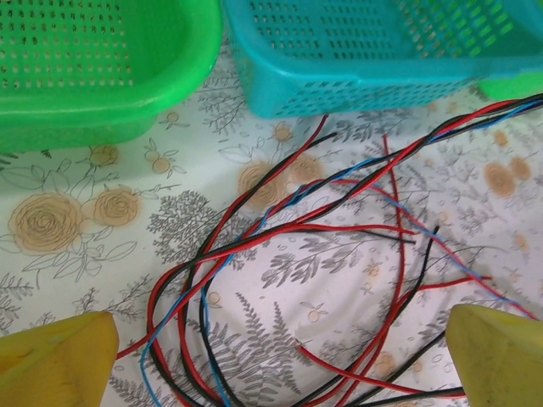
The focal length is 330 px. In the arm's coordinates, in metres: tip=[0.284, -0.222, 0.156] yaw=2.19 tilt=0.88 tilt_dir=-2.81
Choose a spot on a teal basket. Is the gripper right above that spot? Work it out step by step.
Teal basket: pixel (291, 68)
Spot straight below the gripper: (212, 332)
Error right in the image ≈ 0.018 m
Error up in the image ≈ 0.125 m
Image right, in the arm's axes = (cos(yaw), sin(yaw)) = (cos(2.19), sin(2.19)) = (-0.580, 0.814)
Image up, in the arm's axes = (-sin(yaw), cos(yaw)) = (-0.814, -0.580)
Move = error right × image right + error up × image up = 0.018 × (-0.580, 0.814) + 0.125 × (-0.814, -0.580) = (-0.112, -0.058) m
New position = tip + move = (0.284, -0.222) + (-0.112, -0.058) = (0.172, -0.280) m
Distance to move = √((-0.112)² + (-0.058)²) = 0.126 m
Lined up (within 0.02 m)? 0.126 ≥ 0.02, so no
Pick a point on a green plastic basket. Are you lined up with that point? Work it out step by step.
Green plastic basket: pixel (91, 68)
Spot straight below the gripper: (212, 332)
Error right in the image ≈ -0.103 m
Error up in the image ≈ 0.185 m
Image right, in the arm's axes = (cos(yaw), sin(yaw)) = (cos(2.19), sin(2.19)) = (-0.580, 0.814)
Image up, in the arm's axes = (-sin(yaw), cos(yaw)) = (-0.814, -0.580)
Move = error right × image right + error up × image up = -0.103 × (-0.580, 0.814) + 0.185 × (-0.814, -0.580) = (-0.091, -0.191) m
New position = tip + move = (0.284, -0.222) + (-0.091, -0.191) = (0.193, -0.413) m
Distance to move = √((-0.091)² + (-0.191)²) = 0.212 m
Lined up (within 0.02 m)? 0.212 ≥ 0.02, so no
